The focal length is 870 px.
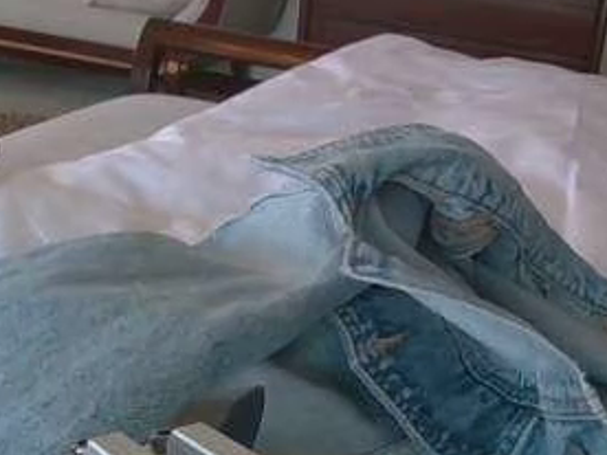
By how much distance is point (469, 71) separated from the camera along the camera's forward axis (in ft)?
4.950

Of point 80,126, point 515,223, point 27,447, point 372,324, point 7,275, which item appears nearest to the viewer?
point 27,447

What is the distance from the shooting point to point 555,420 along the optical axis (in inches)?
14.77

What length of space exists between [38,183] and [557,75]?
43.92 inches

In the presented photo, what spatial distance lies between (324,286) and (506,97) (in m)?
1.013

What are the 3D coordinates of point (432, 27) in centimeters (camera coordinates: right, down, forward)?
(48.0, -74.5, 318.0)

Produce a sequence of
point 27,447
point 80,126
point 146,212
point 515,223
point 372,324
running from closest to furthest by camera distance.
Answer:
1. point 27,447
2. point 372,324
3. point 515,223
4. point 146,212
5. point 80,126

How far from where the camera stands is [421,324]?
0.425 meters

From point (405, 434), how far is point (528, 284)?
178 millimetres

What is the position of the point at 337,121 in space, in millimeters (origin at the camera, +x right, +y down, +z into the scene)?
(43, -129, 1061)

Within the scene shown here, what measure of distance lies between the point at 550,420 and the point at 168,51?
5.369ft

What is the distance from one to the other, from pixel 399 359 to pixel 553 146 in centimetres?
66.4

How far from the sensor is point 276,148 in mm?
885

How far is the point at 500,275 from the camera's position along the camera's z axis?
0.527m

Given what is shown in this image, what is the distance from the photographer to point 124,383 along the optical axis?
11.01 inches

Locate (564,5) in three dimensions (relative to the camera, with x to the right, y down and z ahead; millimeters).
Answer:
(938, -802, 3021)

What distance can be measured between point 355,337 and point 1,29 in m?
3.300

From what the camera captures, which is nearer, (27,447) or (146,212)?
(27,447)

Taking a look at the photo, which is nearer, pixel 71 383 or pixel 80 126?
pixel 71 383

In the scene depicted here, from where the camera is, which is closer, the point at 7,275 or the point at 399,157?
the point at 7,275

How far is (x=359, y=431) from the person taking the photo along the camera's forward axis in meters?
0.379

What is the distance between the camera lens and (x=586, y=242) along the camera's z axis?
0.741 metres

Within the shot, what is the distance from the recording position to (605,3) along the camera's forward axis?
298.5cm
